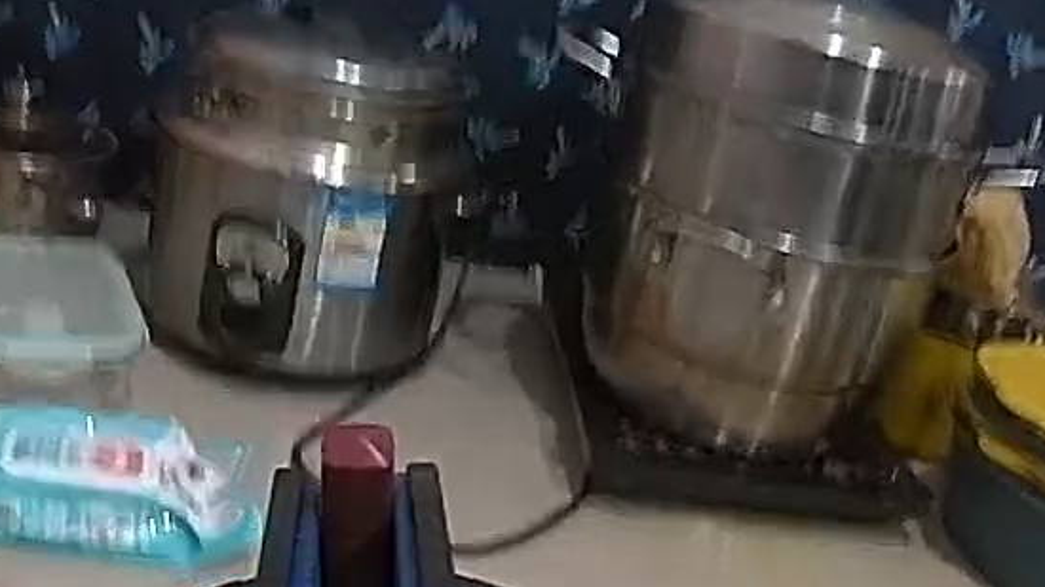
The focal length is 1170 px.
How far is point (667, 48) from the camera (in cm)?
81.6
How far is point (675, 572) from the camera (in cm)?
74.3
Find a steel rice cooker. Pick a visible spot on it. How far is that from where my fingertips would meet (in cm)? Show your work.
Where the fingertips would meet: at (353, 500), depth ≈ 13.1 cm
Steel rice cooker: at (314, 151), depth ≈ 85.4 cm
Ahead = object depth - fingertip depth = 85.4 - 13.1 = 72.3 cm
Right of the fingertips ≈ -3.0 cm
Down from the fingertips ≈ -6.8 cm
Straight-line distance = √(ahead² + right² + down²) = √(72.3² + (-3.0)² + (-6.8)²) = 72.7 cm
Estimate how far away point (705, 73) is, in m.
0.786
